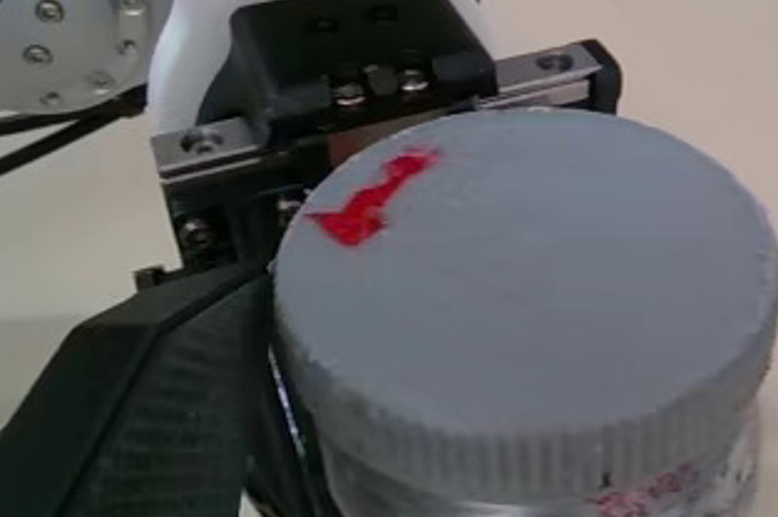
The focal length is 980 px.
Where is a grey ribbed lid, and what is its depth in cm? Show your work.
Pixel: (553, 324)
Endpoints: (277, 306), (776, 306)
Size in the image = 776 - 277 = 499 px
True size ~ 4.6 cm
Distance = focal length * true size / size in the image = 980 * 4.6 / 499 = 9.0 cm
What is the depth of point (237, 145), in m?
0.14
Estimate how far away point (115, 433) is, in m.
0.07
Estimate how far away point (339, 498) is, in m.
0.10
